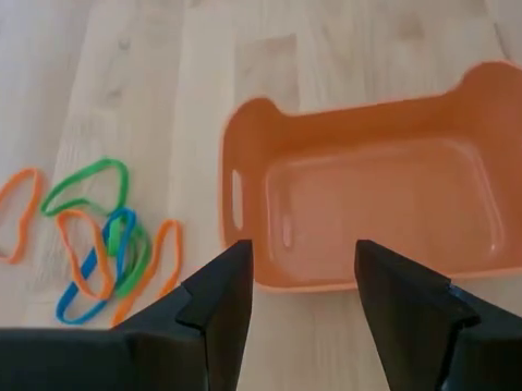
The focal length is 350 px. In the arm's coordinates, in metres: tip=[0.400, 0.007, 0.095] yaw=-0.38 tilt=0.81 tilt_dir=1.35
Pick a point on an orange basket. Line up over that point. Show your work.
Orange basket: pixel (404, 173)
Where the gripper would land: (322, 308)
Gap right in the picture ≈ 0.055 m
Gap up in the picture ≈ 0.076 m
Picture right, in the arm's axes = (cos(yaw), sin(yaw)) = (cos(-0.38), sin(-0.38)) = (0.929, -0.371)
Picture up, in the arm's axes = (-sin(yaw), cos(yaw)) = (0.371, 0.929)
Move = gap right × picture right + gap up × picture up = 0.055 × (0.929, -0.371) + 0.076 × (0.371, 0.929) = (0.079, 0.050) m
Goal = tip + move = (0.400, 0.007) + (0.079, 0.050) = (0.479, 0.057) m
Distance to move = √(0.079² + 0.050²) = 0.093 m
Lined up already (within 0.02 m)? 0.093 ≥ 0.02, so no
